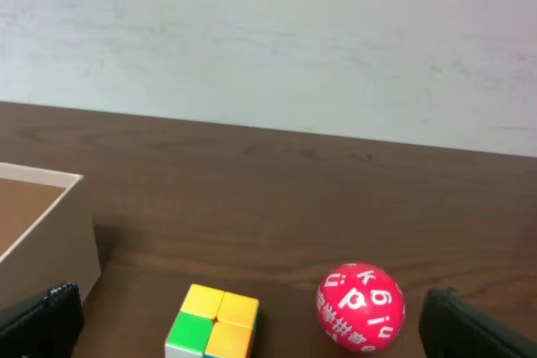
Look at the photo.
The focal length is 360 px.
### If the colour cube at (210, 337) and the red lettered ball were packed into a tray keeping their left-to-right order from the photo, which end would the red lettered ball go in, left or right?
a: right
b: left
a

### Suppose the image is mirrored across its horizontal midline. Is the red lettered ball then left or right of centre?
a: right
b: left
a

